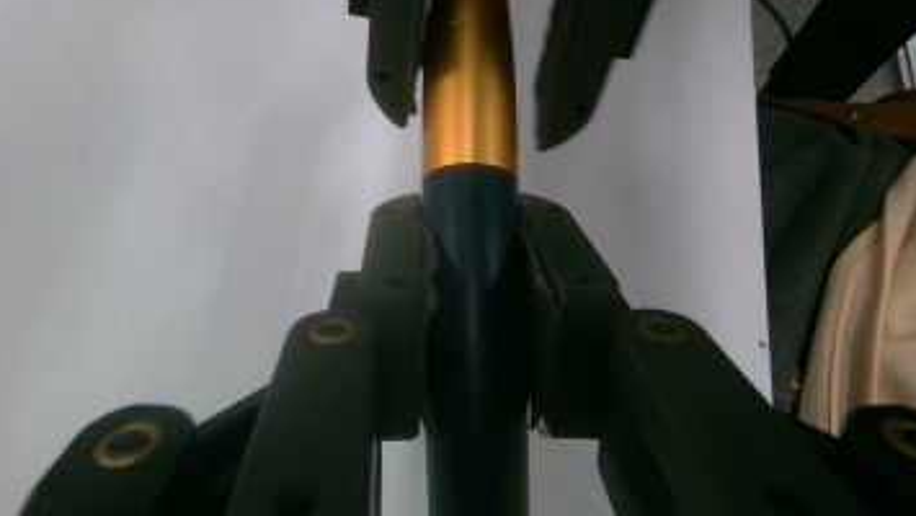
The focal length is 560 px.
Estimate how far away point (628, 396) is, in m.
0.063
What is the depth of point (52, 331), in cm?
14.8
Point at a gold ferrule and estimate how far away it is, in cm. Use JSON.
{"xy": [468, 34], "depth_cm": 9.2}
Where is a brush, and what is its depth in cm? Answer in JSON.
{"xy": [476, 347], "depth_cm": 7.6}
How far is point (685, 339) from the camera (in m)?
0.065
